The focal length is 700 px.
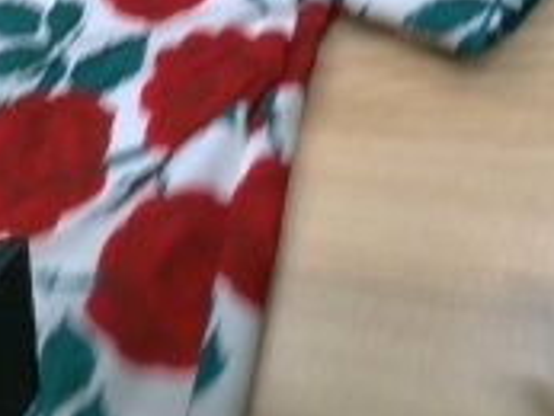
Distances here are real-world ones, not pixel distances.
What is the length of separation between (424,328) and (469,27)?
0.062 metres

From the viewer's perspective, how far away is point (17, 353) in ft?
0.271

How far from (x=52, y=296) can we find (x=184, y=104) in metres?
0.050

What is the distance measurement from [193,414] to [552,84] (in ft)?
0.319

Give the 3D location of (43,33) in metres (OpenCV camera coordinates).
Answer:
(-0.057, -0.043, 0.170)

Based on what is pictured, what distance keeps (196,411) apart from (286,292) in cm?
2.8

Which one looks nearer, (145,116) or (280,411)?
(280,411)

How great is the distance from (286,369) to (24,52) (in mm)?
103

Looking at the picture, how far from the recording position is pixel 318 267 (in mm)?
126

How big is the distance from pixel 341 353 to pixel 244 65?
0.065 meters

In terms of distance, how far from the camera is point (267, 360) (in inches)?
4.60

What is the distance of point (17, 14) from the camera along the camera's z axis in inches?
6.90

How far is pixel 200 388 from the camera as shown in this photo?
10.9 cm

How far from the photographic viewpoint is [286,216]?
134mm

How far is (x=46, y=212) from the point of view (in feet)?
0.453

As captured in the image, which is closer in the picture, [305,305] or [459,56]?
[305,305]

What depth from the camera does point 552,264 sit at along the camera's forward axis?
12.2 cm

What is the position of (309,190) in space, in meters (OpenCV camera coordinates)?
(0.006, -0.003, 0.136)

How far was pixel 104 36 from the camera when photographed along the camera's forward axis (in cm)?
16.1

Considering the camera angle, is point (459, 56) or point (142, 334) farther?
point (459, 56)

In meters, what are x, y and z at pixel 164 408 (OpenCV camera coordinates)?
(-0.018, 0.033, 0.111)
